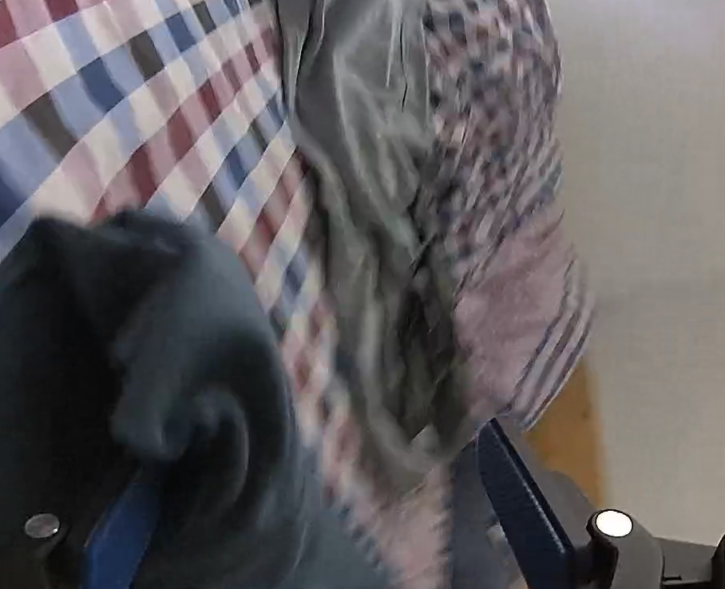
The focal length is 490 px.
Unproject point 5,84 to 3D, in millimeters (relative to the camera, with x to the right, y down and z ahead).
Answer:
(-124, -75, 127)

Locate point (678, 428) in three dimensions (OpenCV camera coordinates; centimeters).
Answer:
(100.1, 41.6, 127.3)

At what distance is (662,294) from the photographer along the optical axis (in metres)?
1.630

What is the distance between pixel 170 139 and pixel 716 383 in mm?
1729

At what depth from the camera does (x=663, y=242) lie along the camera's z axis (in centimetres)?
147.2

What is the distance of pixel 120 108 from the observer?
0.199 meters

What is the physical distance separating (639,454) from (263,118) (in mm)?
1436

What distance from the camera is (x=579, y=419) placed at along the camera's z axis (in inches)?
53.91

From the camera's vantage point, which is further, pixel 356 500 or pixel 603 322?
pixel 603 322

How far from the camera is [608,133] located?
4.100 ft

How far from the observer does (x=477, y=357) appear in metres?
0.939

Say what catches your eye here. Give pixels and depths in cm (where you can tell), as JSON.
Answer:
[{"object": "dark teal fleece garment", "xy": [172, 381]}, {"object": "checked bed sheet", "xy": [13, 125], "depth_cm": 13.1}]

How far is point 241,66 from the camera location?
1.096 ft

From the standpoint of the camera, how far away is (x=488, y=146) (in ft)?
2.768

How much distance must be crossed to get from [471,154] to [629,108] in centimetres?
75.3

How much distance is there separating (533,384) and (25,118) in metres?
0.990

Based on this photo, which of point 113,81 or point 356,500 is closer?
point 113,81
